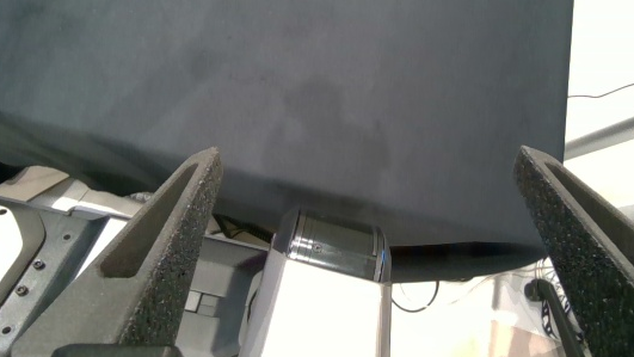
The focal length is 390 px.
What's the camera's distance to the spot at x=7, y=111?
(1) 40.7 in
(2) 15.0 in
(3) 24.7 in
2
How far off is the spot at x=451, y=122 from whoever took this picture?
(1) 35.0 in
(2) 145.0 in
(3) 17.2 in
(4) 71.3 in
3
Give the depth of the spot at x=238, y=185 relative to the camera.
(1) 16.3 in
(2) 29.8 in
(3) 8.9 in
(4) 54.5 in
1
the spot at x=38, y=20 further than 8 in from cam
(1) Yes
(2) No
1
